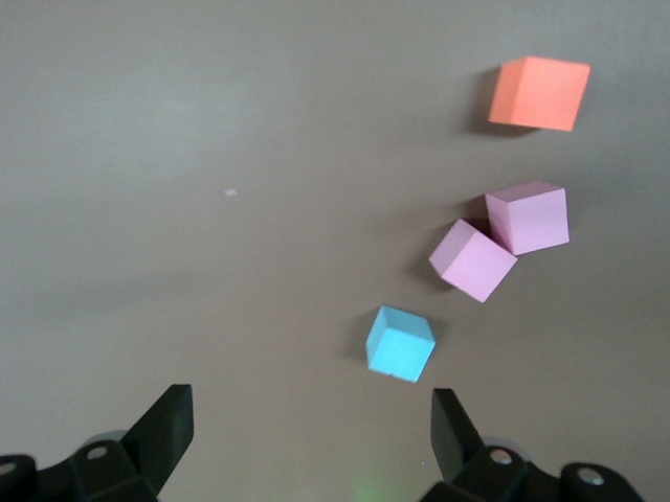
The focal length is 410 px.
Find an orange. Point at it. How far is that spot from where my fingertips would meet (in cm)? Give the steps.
Where the fingertips would meet: at (312, 408), depth ≈ 16.4 cm
Orange: at (538, 93), depth ≈ 38.7 cm
Forward = object depth − fingertip depth = 38.7 − 16.4 = 22.3 cm
Right of the fingertips ≈ 20.3 cm
Down from the fingertips ≈ -21.8 cm
Distance = √(forward² + right² + down²) = √(22.3² + 20.3² + (-21.8)²) = 37.2 cm
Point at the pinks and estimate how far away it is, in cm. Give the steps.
Position in the image: (472, 259)
Edges: (441, 240), (499, 282)
Span in the image = √((499 − 441)² + (282 − 240)²) = 72 px
Real span ≈ 8.3 cm
Depth = focal length × real span ÷ span in the image = 410 × 8.3 ÷ 72 = 47.3 cm
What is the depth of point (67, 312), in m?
0.517
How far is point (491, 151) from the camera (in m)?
0.459
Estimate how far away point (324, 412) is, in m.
0.570
